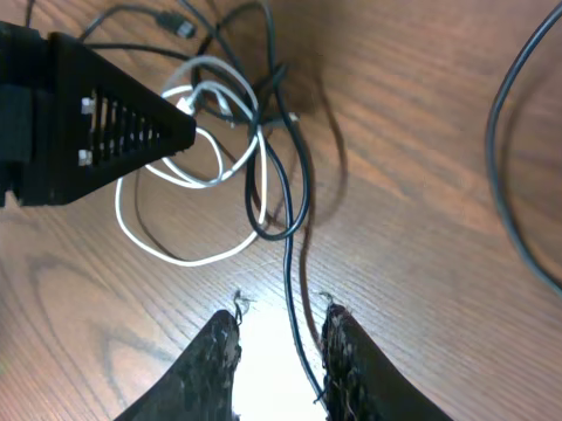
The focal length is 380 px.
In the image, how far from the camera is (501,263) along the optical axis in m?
0.22

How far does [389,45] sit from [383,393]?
25.2 centimetres

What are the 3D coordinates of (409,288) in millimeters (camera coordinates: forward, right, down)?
(235, 79, 48)

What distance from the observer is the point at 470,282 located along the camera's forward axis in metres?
0.22

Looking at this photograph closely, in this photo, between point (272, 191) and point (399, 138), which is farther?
point (272, 191)

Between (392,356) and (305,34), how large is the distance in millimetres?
232

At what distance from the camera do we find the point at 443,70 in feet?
0.80

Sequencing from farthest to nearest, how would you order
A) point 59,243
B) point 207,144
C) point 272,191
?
1. point 59,243
2. point 207,144
3. point 272,191

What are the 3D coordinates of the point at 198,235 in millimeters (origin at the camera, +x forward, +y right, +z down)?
(295, -64, 20)

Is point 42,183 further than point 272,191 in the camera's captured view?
No

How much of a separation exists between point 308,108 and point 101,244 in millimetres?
214

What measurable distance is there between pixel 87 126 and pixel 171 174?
0.16 metres

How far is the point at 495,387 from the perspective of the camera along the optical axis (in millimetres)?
213

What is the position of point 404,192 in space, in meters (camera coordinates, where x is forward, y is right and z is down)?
(0.244, 0.078, -0.012)

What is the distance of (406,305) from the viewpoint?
0.770 feet

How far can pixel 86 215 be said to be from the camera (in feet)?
1.12

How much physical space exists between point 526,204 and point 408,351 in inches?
4.32

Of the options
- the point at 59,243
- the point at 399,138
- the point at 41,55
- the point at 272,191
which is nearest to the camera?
the point at 41,55

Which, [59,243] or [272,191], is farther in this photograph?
[59,243]

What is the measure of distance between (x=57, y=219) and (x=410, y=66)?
331mm

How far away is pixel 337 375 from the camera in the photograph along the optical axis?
80 mm

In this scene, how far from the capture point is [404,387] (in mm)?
61

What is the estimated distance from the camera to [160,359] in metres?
0.29
